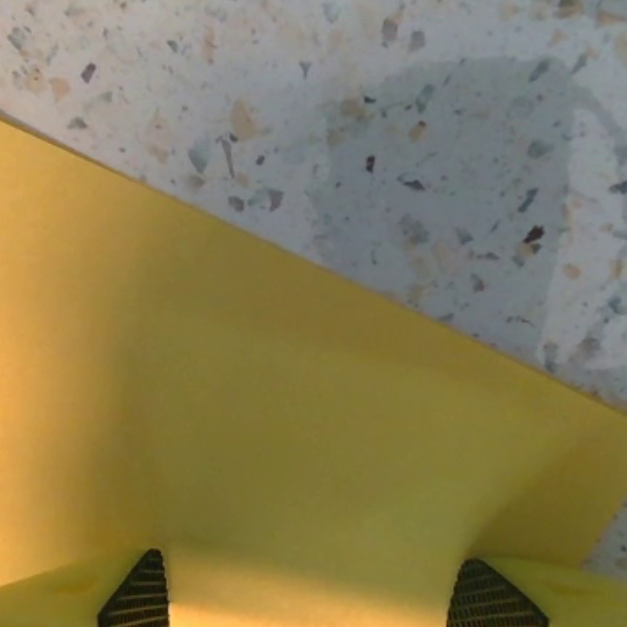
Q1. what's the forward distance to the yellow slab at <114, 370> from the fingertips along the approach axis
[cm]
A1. 1.0 cm

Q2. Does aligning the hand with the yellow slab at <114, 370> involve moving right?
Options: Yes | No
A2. No

